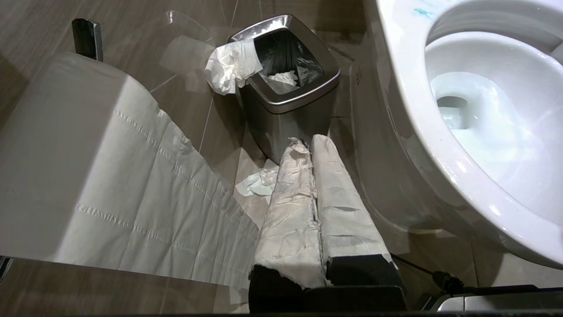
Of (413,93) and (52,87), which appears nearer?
(52,87)

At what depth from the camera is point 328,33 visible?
103.4cm

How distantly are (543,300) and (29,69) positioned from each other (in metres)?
0.660

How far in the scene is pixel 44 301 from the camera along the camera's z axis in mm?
222

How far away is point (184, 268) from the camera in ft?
0.812

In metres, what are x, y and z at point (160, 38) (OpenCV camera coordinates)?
(-0.151, -0.154, 0.357)

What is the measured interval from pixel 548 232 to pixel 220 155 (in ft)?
1.804

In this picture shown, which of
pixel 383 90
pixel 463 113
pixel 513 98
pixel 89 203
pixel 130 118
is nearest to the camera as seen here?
pixel 89 203

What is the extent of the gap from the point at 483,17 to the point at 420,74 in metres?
0.222

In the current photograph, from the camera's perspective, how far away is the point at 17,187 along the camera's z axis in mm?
121

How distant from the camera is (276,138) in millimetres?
651

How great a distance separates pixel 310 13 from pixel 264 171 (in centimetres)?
57.8

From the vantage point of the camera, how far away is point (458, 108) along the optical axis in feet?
1.978

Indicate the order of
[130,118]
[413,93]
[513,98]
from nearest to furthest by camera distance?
1. [130,118]
2. [413,93]
3. [513,98]

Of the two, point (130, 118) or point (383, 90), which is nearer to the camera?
point (130, 118)

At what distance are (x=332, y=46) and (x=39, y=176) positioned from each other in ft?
3.350

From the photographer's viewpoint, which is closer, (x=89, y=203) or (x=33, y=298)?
(x=89, y=203)

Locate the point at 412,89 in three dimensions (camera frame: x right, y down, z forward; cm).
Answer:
(17.8, -9.7, 38.6)

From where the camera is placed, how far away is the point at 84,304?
0.859 ft

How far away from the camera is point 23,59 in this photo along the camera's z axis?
0.630 feet

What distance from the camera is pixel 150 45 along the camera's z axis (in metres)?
0.338

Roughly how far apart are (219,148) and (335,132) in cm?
37.5

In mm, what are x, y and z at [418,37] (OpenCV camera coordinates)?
(205, -185, 426)
